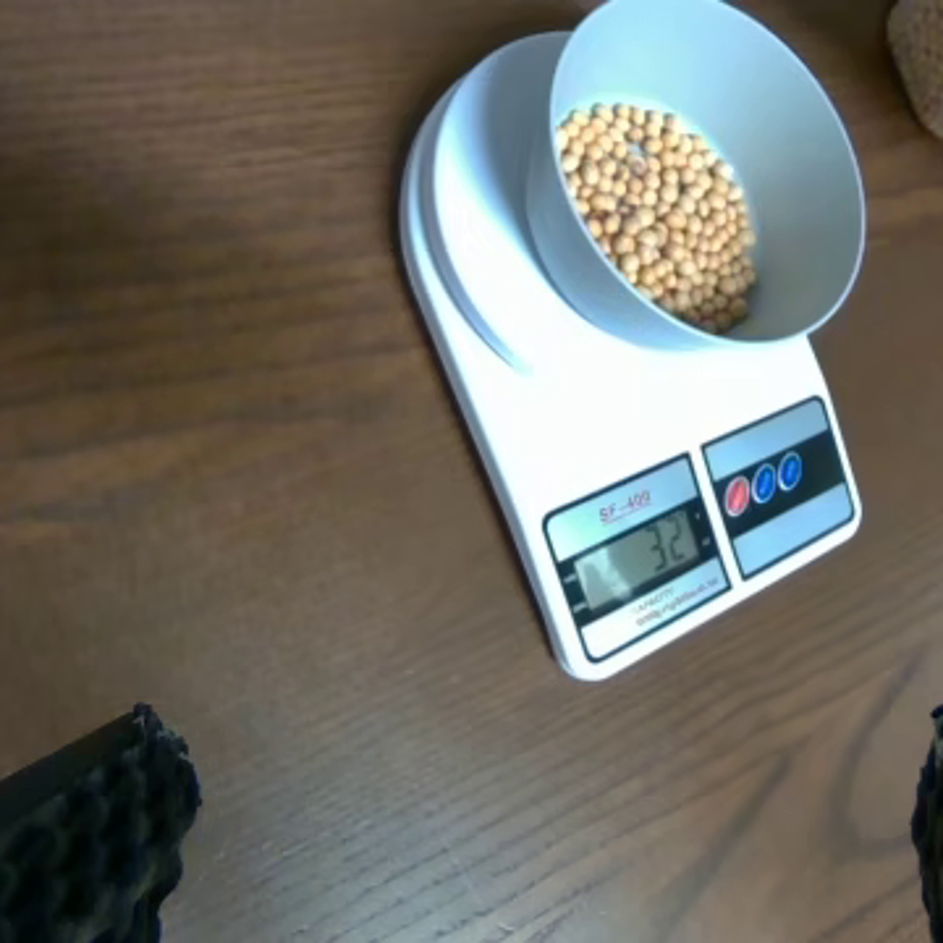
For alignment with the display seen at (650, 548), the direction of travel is right.
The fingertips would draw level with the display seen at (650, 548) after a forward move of 19 cm.
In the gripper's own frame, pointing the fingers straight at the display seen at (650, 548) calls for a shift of 3 cm to the right and 9 cm down.
